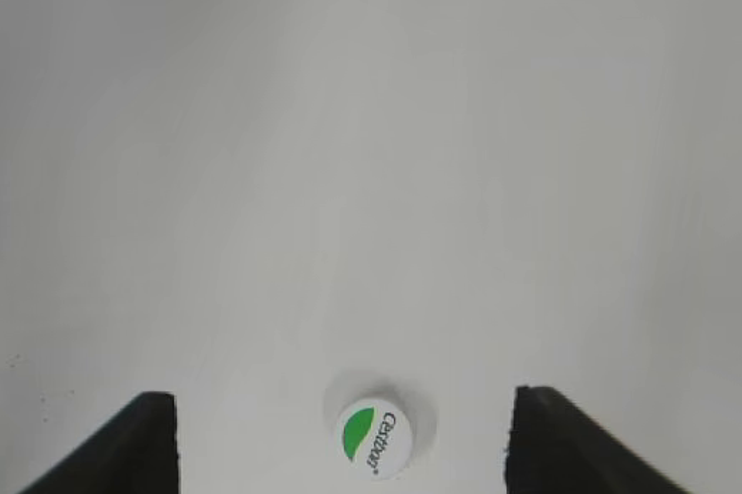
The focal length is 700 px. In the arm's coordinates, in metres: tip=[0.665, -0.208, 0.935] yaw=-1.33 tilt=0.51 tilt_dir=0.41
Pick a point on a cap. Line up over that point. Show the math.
Cap: pixel (373, 439)
Going straight down, the gripper lands at: (374, 392)
Error right in the image ≈ 0.000 m
Error up in the image ≈ -0.017 m
Image right, in the arm's axes = (cos(yaw), sin(yaw)) = (cos(-1.33), sin(-1.33)) = (0.238, -0.971)
Image up, in the arm's axes = (-sin(yaw), cos(yaw)) = (0.971, 0.238)
Move = error right × image right + error up × image up = 0.000 × (0.238, -0.971) + (-0.017) × (0.971, 0.238) = (-0.017, -0.004) m
Target = tip + move = (0.665, -0.208) + (-0.017, -0.004) = (0.648, -0.212) m
Distance to move = √((-0.017)² + (-0.004)²) = 0.017 m
Lined up already (within 0.02 m)? 0.017 < 0.02, so yes
